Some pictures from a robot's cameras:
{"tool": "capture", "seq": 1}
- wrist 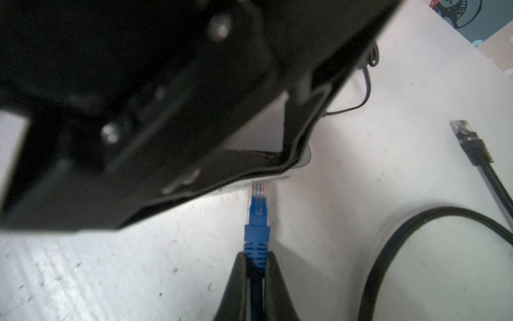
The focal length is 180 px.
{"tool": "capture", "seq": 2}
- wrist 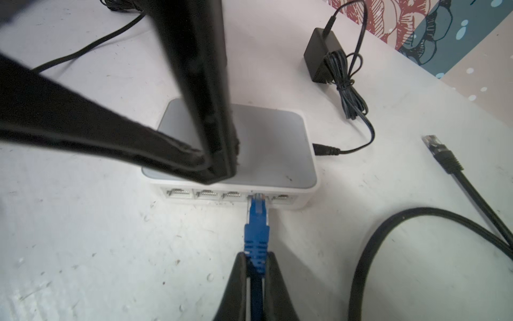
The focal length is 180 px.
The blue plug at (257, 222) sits 9.4 centimetres from the camera.
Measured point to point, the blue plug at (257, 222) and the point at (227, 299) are 3.5 centimetres apart.
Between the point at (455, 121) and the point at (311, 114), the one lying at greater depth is the point at (455, 121).
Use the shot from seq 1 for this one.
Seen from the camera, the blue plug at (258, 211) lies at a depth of 9.6 centimetres.
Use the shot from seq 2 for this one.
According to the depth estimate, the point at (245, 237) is 9.1 centimetres from the camera.
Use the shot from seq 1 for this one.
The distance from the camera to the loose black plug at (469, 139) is 16.7 centimetres.
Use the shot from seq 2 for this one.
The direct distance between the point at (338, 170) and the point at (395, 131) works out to 10.3 centimetres.
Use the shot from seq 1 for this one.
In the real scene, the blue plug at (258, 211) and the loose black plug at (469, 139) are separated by 21.4 centimetres, point to point.
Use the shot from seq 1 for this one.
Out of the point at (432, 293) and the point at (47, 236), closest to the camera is the point at (47, 236).
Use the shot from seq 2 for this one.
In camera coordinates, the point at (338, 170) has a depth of 15.8 centimetres.
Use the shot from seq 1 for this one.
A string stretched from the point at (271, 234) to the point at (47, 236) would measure 11.0 centimetres.
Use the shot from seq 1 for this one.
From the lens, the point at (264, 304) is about 8.0 centimetres away.
